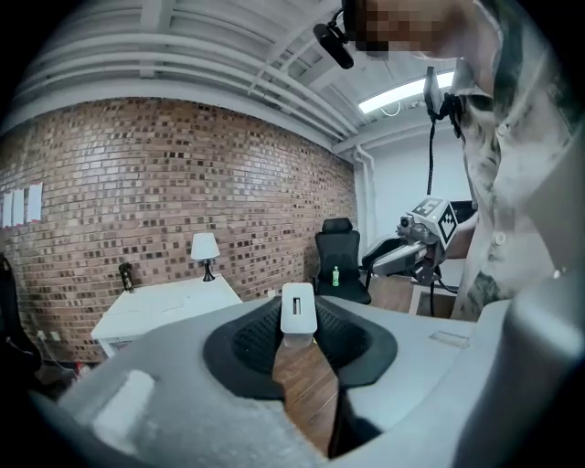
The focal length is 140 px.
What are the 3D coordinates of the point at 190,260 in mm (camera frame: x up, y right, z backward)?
(-217, -789, -899)

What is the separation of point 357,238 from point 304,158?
3.999 ft

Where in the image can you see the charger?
[298, 309]

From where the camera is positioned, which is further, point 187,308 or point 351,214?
point 351,214

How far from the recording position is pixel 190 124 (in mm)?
827

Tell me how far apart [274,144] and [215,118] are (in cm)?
67.8

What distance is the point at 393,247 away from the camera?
23.8cm

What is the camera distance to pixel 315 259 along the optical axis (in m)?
1.83

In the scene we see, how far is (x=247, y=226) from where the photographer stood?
47.78 inches

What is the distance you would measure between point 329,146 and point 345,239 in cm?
167.5

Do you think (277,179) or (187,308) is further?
(277,179)

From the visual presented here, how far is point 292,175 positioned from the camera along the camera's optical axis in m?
1.57

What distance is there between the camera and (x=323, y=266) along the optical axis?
4.734ft

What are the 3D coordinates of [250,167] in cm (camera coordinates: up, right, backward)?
(61.7, -41.4, -122.5)

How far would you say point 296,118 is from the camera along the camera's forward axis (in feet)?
5.26

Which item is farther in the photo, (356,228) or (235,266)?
(356,228)

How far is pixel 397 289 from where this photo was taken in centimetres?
174.6

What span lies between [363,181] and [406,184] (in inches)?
34.75
